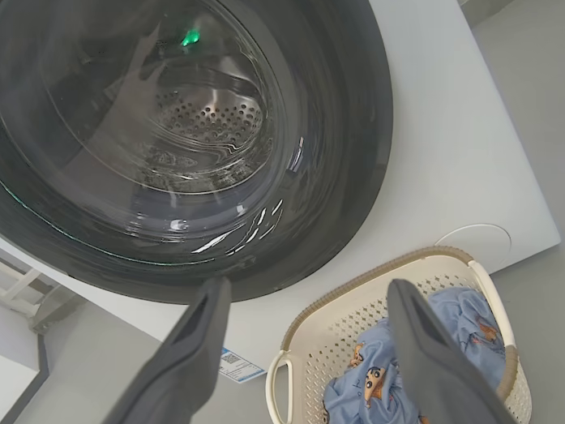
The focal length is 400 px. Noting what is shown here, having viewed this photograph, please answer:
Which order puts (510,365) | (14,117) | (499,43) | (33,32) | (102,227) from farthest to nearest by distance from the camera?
(499,43) → (102,227) → (14,117) → (33,32) → (510,365)

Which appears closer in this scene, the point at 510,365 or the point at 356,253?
the point at 510,365

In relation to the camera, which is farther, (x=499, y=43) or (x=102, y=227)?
(x=499, y=43)

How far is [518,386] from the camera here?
1.204ft

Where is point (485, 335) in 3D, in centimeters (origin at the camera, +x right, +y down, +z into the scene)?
(22.6, 13.7, 42.4)

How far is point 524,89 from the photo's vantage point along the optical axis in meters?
0.807

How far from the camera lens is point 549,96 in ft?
2.452

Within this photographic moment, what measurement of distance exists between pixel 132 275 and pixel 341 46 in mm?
380

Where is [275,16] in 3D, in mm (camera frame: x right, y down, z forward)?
(-6, -156, 339)

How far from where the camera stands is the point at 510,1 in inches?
41.85

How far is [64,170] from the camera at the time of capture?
49.6cm

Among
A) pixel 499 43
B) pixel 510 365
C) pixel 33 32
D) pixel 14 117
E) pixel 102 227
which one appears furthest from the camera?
pixel 499 43

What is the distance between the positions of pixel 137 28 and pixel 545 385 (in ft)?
1.920

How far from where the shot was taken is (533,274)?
534 millimetres

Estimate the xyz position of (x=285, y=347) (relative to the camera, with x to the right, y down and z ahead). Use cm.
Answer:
(0.3, 19.5, 56.0)

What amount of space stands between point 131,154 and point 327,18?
299 millimetres

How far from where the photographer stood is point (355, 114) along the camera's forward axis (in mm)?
365

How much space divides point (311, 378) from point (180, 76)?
16.98 inches

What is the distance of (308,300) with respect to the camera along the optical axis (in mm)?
590

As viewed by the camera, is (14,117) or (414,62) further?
(14,117)

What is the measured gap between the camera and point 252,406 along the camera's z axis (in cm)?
72.4

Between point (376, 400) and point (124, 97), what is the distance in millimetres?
466

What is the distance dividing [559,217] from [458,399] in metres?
0.625
